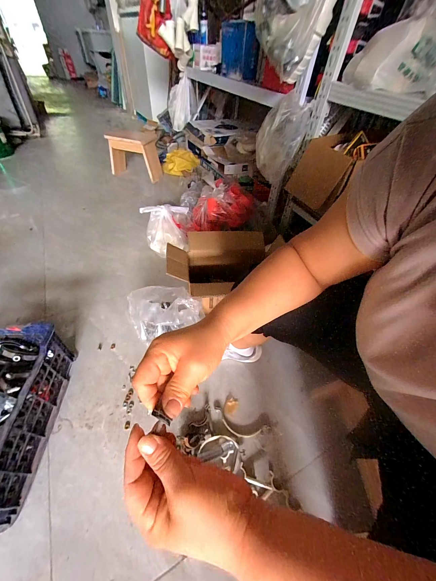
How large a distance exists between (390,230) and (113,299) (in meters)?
0.92

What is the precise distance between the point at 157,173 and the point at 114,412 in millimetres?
1602

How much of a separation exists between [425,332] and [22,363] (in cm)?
88.3

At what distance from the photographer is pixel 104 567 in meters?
0.47

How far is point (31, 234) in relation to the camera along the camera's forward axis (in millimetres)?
1195

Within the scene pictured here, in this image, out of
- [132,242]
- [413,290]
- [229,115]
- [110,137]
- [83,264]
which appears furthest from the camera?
[229,115]

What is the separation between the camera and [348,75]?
77.3 cm

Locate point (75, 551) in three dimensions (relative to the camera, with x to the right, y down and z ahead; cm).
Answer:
(-30.2, 55.2, 47.4)

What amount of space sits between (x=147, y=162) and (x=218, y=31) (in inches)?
40.92

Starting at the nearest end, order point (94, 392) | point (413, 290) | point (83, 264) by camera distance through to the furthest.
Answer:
1. point (413, 290)
2. point (94, 392)
3. point (83, 264)

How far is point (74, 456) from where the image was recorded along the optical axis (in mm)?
577

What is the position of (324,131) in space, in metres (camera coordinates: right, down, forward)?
(0.466, -0.697, 0.984)

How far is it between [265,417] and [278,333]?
35.9cm

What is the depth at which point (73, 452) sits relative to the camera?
22.95 inches

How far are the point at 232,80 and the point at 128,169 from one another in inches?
36.93

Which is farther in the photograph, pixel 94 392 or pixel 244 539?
pixel 94 392

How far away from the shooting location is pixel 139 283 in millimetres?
993

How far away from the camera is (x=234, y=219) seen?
3.703ft

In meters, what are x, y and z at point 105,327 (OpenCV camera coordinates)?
(-0.417, 0.136, 0.826)

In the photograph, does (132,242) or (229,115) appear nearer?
(132,242)

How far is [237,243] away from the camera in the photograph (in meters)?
0.92

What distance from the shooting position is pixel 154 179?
66.30 inches
